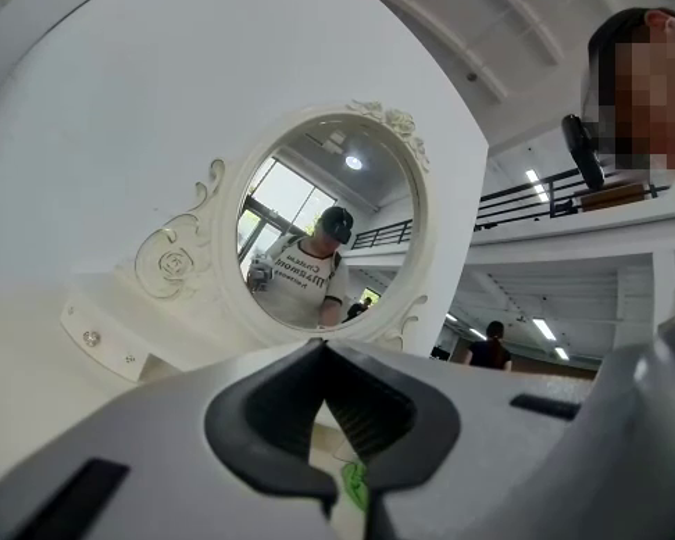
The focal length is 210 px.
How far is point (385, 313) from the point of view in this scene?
20.28 inches

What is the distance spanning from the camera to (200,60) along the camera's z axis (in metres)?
0.291

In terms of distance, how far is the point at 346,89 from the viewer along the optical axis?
45.3 centimetres

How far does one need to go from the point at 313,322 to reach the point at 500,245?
9.955 feet

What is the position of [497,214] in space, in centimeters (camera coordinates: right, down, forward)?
(271.8, -85.1, 299.1)

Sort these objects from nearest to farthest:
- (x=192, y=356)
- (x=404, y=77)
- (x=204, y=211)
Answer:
(x=192, y=356) → (x=204, y=211) → (x=404, y=77)

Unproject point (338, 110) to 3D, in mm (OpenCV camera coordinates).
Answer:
(7, -408, 444)

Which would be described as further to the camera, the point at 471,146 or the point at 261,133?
the point at 471,146

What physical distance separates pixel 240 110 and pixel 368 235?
1.438 feet

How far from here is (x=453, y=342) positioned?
6031 millimetres

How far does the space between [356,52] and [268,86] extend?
363 mm

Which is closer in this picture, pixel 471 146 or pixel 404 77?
pixel 404 77

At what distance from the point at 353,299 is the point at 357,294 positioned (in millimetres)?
15

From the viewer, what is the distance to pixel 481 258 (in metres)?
2.661

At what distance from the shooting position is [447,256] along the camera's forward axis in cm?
63.0

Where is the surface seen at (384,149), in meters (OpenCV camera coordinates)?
(0.141, -0.350, 0.543)

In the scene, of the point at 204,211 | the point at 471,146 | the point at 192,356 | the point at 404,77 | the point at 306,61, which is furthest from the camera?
the point at 471,146

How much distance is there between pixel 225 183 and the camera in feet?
1.189

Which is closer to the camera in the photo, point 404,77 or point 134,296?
point 134,296

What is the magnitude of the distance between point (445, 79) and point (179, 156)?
1115 millimetres

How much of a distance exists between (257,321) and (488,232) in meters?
3.315

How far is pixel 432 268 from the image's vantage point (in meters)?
0.591

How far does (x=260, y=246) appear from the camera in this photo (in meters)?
0.428
